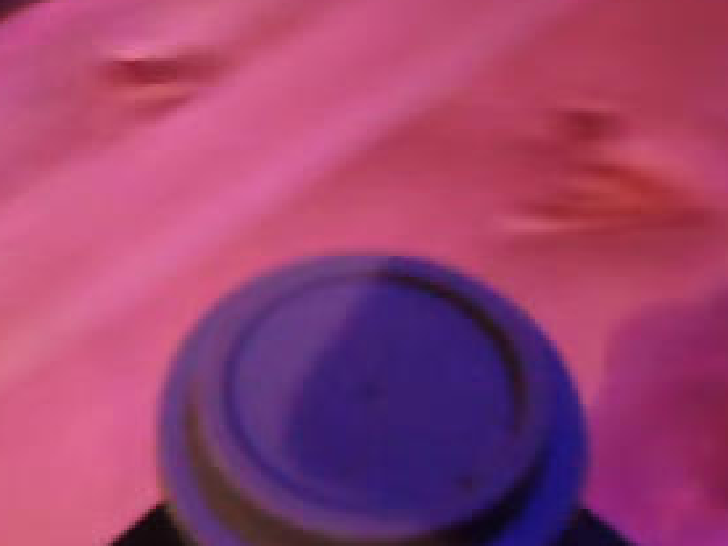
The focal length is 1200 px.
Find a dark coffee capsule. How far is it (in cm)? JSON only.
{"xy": [373, 423], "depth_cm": 9.2}
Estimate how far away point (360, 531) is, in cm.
8.5
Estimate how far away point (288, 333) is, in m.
0.098
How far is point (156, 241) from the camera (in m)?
0.301
